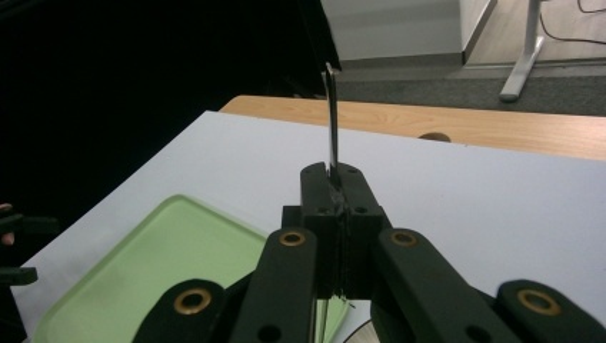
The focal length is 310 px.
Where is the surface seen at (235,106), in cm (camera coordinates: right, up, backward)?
(-16.7, 16.1, -77.3)

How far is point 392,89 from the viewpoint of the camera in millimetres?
1714

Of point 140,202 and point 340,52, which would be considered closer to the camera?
point 140,202

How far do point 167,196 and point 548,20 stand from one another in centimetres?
203.6

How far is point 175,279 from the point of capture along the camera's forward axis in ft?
1.329

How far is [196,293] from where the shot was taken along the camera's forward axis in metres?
0.057

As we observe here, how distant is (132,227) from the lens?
526 millimetres

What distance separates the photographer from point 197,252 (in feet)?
1.397

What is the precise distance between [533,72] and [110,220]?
1.723 m

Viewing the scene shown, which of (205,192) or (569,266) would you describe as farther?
(205,192)

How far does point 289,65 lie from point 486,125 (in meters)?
1.281

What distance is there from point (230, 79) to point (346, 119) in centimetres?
93.8

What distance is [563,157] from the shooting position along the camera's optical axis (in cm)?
32.9

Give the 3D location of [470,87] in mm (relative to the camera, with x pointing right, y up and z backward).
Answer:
(813, 402, -1490)

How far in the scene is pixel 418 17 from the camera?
160.1 centimetres

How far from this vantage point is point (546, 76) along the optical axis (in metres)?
1.356
